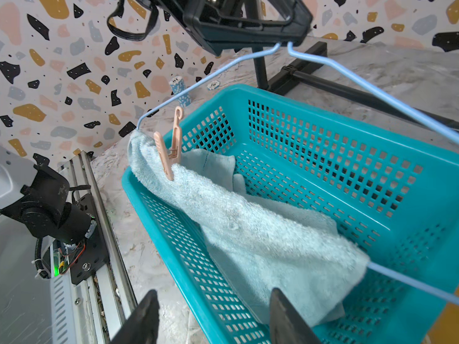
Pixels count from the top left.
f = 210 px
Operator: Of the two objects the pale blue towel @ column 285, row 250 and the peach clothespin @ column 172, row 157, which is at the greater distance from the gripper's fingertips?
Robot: the peach clothespin
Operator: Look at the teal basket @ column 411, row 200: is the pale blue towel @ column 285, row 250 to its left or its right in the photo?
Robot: left
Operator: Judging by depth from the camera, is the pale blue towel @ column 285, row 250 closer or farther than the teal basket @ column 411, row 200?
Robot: closer
